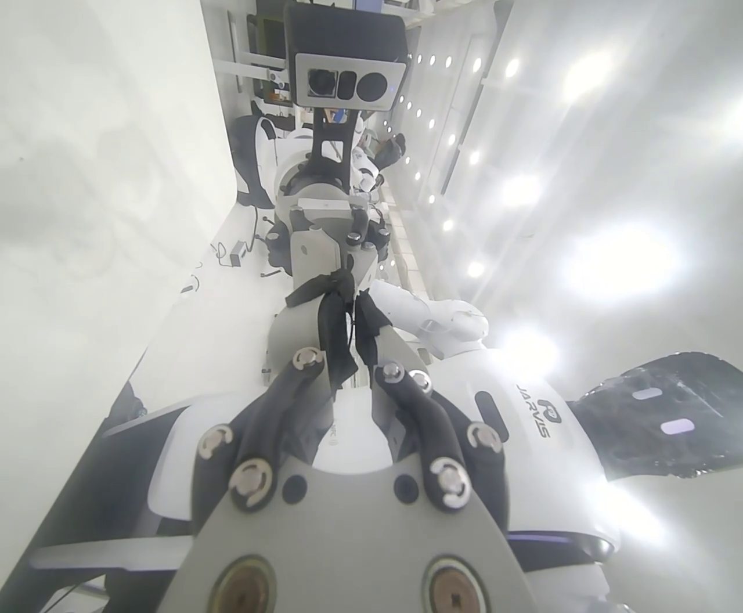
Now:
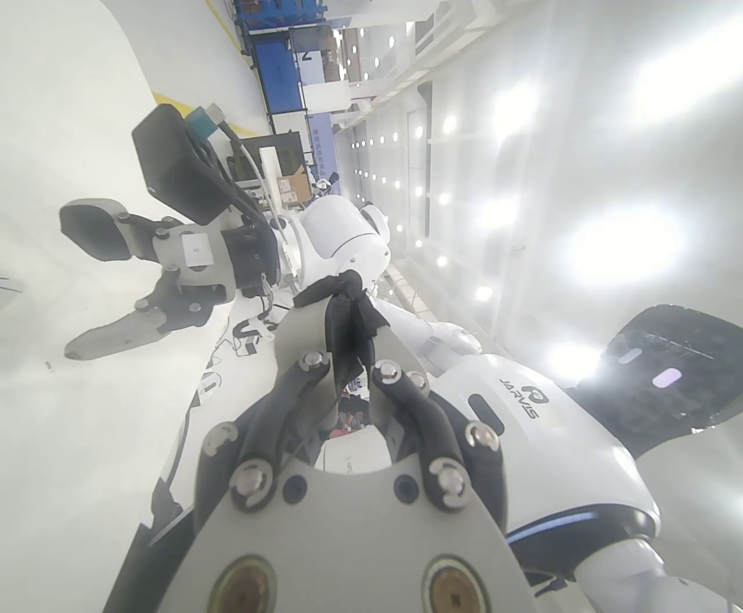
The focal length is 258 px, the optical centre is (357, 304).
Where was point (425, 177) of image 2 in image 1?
[463, 125]
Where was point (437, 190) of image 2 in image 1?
[471, 144]
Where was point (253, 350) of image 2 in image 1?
[237, 263]
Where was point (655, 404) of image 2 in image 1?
[653, 447]
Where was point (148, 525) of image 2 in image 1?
[107, 415]
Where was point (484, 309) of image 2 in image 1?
[470, 285]
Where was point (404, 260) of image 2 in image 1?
[411, 213]
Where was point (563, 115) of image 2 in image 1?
[637, 99]
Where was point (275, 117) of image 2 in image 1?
out of view
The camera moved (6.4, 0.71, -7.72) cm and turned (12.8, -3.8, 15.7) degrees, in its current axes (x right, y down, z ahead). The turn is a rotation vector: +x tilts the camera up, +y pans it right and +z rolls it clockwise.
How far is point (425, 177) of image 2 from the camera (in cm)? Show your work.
Match in image 1: (463, 125)
Lens distortion: small
With the camera's turn undone = (463, 125) rotated by (-12.8, 3.8, -15.7) degrees = (428, 176)
Disparity in x = 428 − 425 = 3 px, too small to triangulate
Estimated depth ≈ 620.0 cm
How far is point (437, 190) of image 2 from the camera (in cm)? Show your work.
Match in image 1: (471, 144)
Lens distortion: small
With the camera's turn undone = (471, 144) rotated by (-12.8, 3.8, -15.7) degrees = (441, 188)
Disparity in x = 441 − 437 = 4 px, too small to triangulate
Estimated depth ≈ 590.4 cm
